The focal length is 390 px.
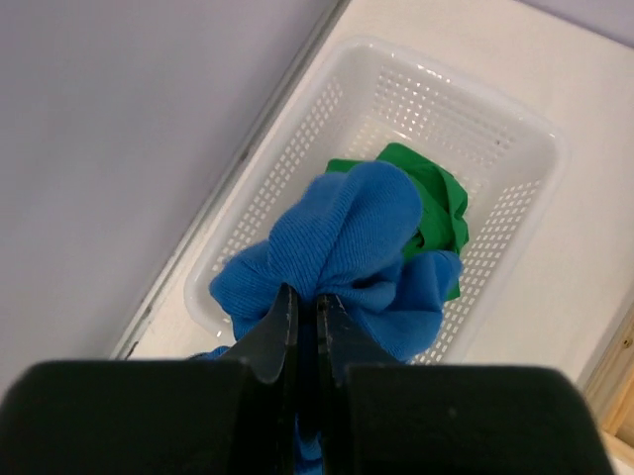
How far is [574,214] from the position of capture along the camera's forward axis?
456 mm

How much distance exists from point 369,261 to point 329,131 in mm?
350

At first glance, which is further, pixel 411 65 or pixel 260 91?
pixel 260 91

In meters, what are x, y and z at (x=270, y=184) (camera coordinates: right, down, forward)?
(-0.051, -0.061, 0.418)

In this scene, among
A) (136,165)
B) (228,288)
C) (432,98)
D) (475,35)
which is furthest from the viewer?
(475,35)

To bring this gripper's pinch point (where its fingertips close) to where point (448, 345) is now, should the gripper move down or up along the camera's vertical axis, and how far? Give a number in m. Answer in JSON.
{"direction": "down", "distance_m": 0.078}

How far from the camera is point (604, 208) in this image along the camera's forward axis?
1.487ft

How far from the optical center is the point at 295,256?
0.136 meters

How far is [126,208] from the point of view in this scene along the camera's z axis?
0.408 metres

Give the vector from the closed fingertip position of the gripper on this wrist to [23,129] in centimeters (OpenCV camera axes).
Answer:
(-20.4, -9.7, 11.7)

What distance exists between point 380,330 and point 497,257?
266 millimetres

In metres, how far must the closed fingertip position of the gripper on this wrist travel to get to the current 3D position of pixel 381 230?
0.036

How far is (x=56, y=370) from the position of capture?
0.034 metres

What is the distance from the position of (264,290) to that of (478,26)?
0.530 meters

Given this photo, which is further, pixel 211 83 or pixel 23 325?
pixel 211 83

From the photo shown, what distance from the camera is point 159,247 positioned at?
0.499m

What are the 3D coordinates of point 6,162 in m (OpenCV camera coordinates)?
(-0.219, -0.055, 0.267)

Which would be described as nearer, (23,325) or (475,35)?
(23,325)

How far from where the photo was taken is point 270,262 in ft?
0.449

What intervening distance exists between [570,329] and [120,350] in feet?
1.809

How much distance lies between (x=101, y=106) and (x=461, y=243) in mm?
373

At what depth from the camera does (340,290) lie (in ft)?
0.435

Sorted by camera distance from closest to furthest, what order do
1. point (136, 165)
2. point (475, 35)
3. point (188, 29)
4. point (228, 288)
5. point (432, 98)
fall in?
point (228, 288)
point (188, 29)
point (136, 165)
point (432, 98)
point (475, 35)

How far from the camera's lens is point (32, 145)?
10.92 inches

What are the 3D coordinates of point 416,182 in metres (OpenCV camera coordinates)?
(0.109, -0.065, 0.428)

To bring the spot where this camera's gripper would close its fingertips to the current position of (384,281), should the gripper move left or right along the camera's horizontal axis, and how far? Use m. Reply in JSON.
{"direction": "right", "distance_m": 0.030}

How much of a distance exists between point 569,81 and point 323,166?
0.327m
